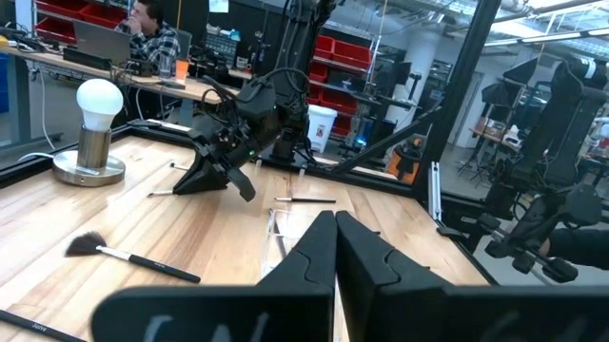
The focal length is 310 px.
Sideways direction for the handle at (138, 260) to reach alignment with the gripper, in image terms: right.
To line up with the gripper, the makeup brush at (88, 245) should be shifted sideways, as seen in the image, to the right.
